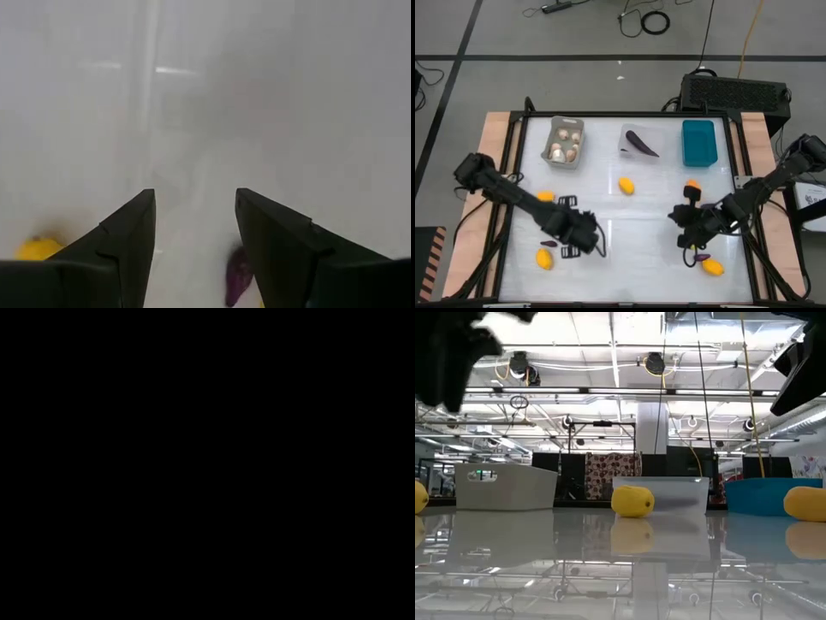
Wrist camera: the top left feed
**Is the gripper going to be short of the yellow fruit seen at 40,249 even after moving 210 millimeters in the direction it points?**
No.

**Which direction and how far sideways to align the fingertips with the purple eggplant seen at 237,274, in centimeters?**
right 4.3

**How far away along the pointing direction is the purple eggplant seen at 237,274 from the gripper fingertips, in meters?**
0.074

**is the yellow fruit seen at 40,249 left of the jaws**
Yes.

